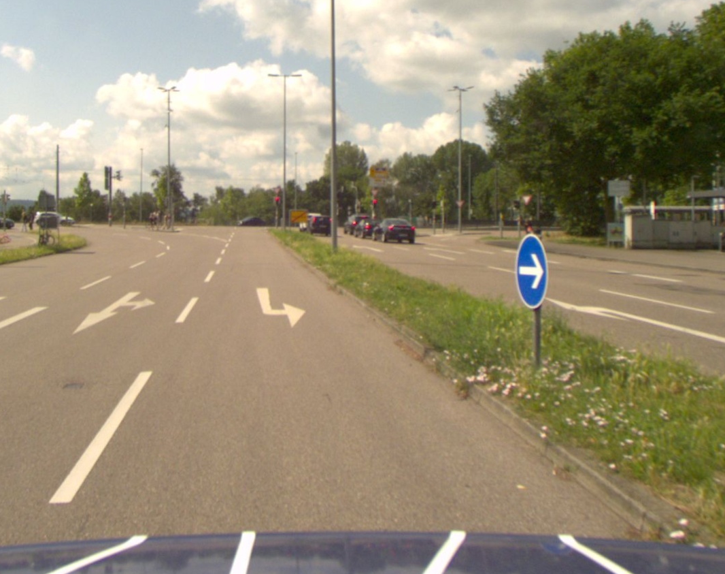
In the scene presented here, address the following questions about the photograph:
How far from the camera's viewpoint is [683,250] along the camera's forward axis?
3149 cm

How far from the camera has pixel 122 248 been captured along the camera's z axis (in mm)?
32073

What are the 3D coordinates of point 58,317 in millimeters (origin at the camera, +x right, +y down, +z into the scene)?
(-5487, 572, 10328)

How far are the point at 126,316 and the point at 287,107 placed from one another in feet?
126

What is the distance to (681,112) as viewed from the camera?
29375mm

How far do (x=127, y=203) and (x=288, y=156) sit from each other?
2076 cm

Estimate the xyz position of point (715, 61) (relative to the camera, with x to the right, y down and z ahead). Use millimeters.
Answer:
(15182, -10149, 30074)

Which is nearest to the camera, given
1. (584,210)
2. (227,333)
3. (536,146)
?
(227,333)

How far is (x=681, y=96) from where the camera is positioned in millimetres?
30913

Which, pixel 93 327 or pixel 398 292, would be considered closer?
pixel 93 327

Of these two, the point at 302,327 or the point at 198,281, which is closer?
the point at 302,327

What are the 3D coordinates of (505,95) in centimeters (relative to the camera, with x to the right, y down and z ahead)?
(796, -1132, 3768)

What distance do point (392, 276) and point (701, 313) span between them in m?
6.10

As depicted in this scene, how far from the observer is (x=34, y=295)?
13.5 m

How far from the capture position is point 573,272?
2019cm

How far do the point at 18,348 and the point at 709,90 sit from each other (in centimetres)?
3548

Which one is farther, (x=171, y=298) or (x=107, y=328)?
(x=171, y=298)

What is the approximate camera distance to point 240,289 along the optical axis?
14.3 metres

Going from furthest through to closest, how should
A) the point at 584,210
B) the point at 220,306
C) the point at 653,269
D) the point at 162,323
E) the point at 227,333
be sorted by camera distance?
1. the point at 584,210
2. the point at 653,269
3. the point at 220,306
4. the point at 162,323
5. the point at 227,333

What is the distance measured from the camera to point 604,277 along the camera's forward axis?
18.8m

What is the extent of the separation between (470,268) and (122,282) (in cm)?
1040

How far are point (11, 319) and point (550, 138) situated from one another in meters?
28.9

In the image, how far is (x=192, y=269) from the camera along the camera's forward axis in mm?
19461
